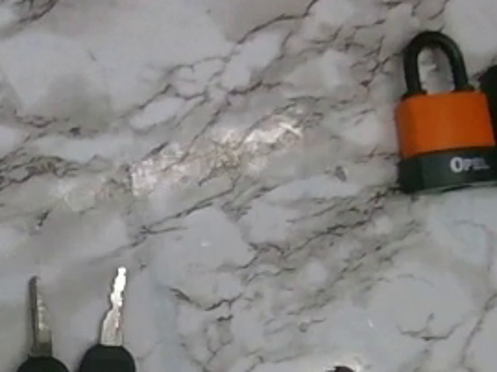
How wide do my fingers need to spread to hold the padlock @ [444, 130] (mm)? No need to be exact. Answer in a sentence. It's about 42 millimeters across.
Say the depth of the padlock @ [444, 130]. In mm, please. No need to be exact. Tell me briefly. Depth: 314 millimeters.
